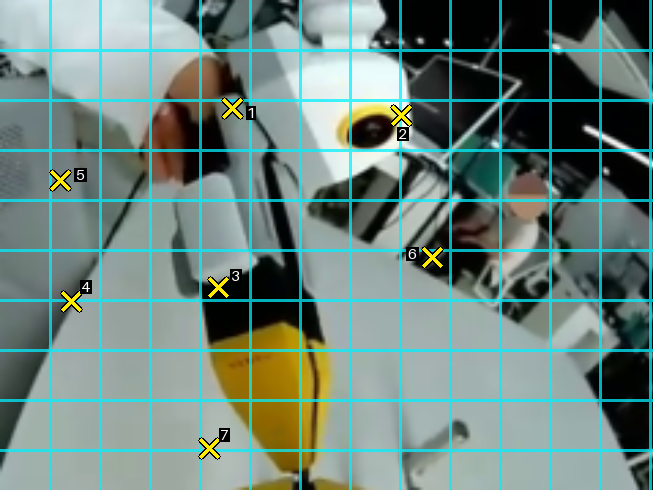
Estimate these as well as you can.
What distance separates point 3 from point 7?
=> 15.4 cm
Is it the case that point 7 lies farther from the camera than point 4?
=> No
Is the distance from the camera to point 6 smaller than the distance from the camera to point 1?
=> No
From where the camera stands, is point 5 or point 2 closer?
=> Point 2
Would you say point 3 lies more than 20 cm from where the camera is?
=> No
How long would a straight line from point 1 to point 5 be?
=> 20.0 cm
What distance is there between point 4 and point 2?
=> 26.9 cm
